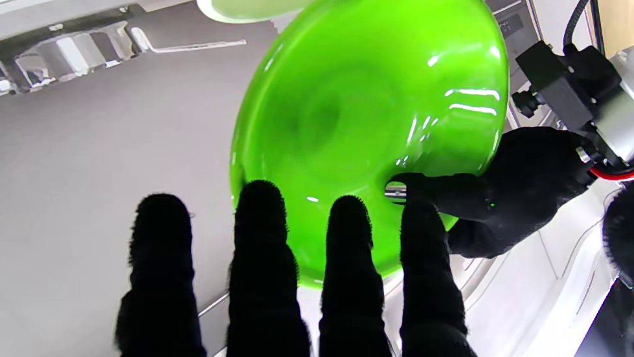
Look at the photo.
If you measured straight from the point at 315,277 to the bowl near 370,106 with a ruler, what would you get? Somewhere around 0.111 meters.
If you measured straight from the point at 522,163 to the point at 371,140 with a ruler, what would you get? Somewhere around 0.095 meters.
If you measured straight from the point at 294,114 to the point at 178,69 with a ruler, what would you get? Somewhere around 0.302 meters.
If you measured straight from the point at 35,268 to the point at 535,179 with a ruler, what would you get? Somewhere around 0.449 meters.
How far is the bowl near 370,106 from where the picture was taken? Approximately 0.225 meters.
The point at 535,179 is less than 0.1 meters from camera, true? no
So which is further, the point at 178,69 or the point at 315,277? The point at 178,69 is deeper.
